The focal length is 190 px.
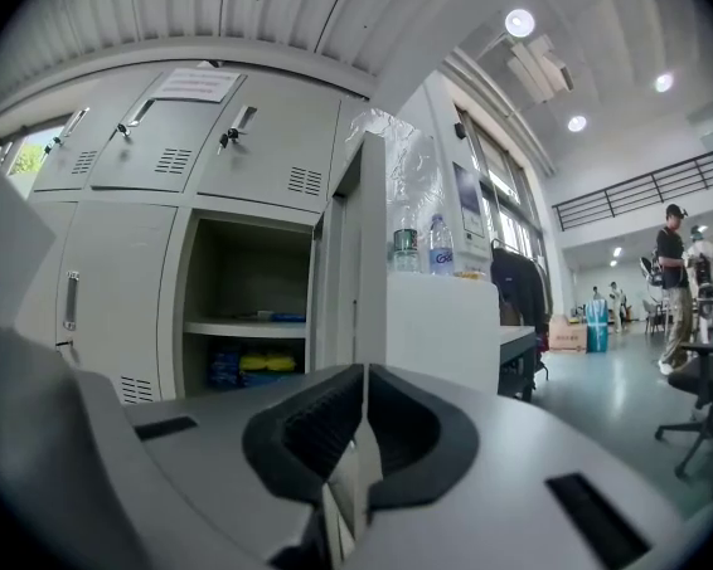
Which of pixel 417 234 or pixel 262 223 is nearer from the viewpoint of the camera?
pixel 262 223

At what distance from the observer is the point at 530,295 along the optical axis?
121.2 cm

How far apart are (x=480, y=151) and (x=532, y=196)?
8.296 feet

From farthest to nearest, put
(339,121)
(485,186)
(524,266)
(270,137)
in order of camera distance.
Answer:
(485,186), (524,266), (339,121), (270,137)

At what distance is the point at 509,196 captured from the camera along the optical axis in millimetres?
2452

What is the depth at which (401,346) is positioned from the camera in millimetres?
361

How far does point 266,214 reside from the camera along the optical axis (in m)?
0.335

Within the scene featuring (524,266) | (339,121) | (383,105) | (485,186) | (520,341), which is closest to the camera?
(339,121)

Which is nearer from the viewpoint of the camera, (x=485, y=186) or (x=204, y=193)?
(x=204, y=193)

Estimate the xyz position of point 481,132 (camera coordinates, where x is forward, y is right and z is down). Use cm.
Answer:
(282.9, 263.5, -319.3)

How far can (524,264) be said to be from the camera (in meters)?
1.303

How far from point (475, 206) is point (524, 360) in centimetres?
129.1

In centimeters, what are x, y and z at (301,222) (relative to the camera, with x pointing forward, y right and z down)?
(36.3, -11.1, -12.6)

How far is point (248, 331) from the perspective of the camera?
336 mm

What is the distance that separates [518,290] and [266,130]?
1820 millimetres

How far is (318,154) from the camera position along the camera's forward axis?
390 millimetres

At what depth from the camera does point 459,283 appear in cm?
45.6

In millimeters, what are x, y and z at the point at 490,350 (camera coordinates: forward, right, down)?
(502, 412, 209)

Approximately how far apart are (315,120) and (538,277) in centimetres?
191.1

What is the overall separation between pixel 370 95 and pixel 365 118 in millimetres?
924

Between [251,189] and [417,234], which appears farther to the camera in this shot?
[417,234]

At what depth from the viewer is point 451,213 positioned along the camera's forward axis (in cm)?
124.4

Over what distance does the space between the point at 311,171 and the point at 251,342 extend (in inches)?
22.44
